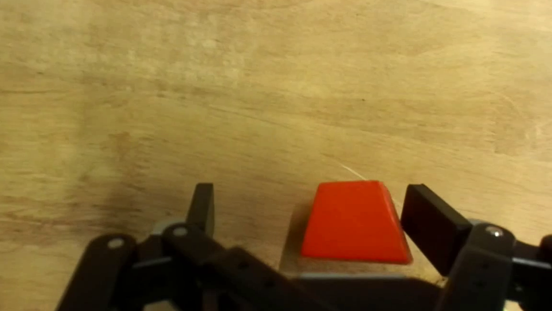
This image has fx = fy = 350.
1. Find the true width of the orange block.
3.5cm.
